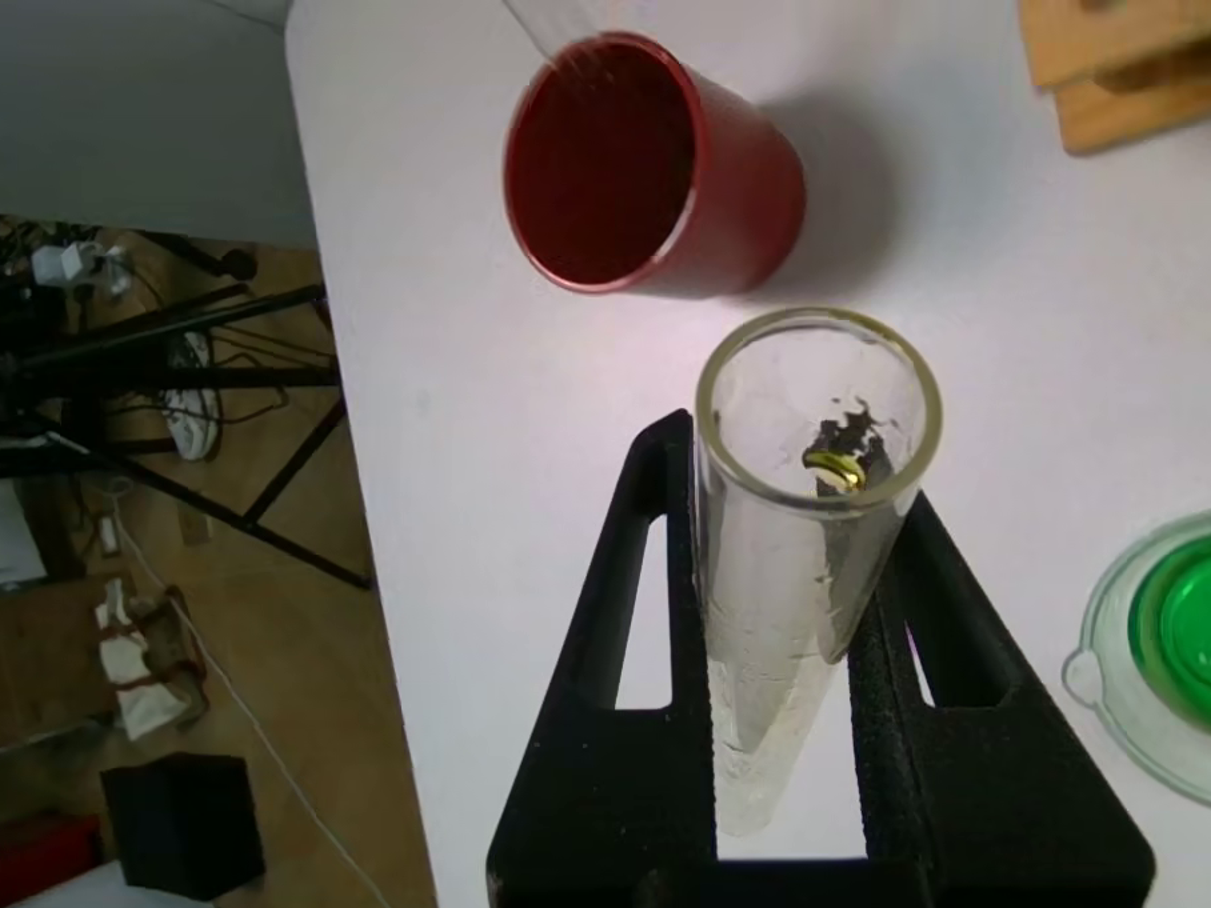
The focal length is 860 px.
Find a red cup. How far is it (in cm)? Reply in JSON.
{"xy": [655, 188], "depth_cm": 35.3}
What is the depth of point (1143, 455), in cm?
28.6
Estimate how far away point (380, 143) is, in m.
0.459
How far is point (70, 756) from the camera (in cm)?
238.3
